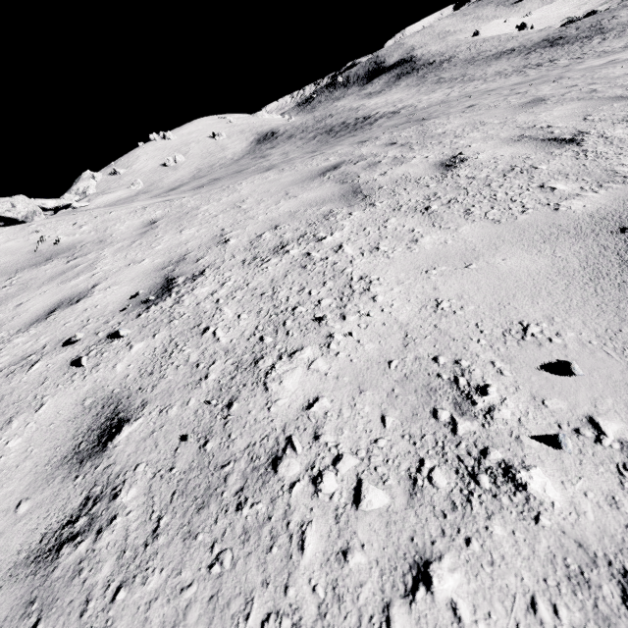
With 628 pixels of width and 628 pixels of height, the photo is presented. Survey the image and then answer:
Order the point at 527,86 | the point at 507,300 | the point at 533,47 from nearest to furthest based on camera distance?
the point at 507,300
the point at 527,86
the point at 533,47

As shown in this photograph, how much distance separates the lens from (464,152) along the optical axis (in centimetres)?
380

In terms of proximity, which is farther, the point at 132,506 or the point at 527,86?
the point at 527,86

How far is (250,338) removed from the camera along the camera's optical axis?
5.44 feet

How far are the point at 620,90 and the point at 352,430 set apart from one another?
22.7 ft

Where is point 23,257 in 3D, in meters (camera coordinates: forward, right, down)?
(4.16, -3.86, -0.75)

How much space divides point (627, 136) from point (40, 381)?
5020 millimetres

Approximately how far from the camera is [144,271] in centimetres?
298

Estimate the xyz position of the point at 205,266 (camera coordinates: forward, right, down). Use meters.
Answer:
(2.68, -0.92, -0.41)

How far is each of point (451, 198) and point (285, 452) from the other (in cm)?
248

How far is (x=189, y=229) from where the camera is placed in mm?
3848

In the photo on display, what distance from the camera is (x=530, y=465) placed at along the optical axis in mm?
859

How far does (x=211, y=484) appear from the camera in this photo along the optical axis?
1.04 meters

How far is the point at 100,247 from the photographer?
4254mm

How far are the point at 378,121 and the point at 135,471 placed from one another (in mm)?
45510

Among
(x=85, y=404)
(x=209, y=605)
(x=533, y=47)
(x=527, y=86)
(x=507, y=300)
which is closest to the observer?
(x=209, y=605)

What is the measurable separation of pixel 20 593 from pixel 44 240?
200 inches

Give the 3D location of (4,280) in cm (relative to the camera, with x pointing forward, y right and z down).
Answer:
(375, -370, -40)

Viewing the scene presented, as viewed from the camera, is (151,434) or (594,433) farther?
(151,434)

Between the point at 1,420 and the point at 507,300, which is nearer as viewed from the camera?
the point at 507,300

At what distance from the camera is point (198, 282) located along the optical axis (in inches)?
96.0

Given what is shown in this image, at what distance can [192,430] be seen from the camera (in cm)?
124

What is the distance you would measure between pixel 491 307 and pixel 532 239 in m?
0.72
